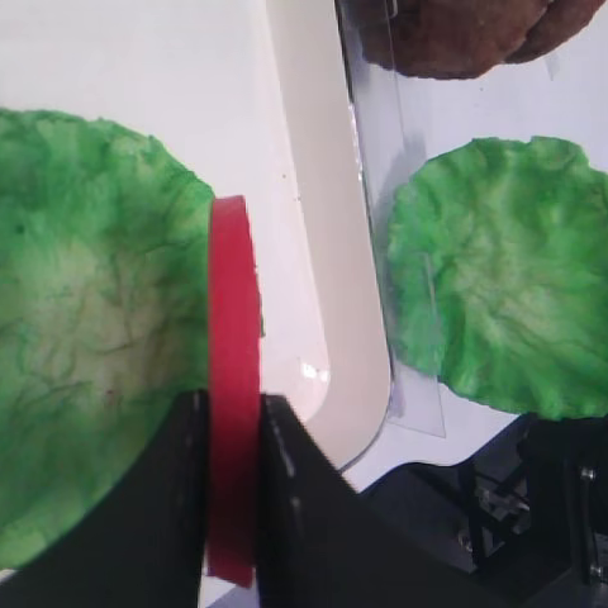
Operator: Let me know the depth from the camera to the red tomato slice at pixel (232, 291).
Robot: 106 mm
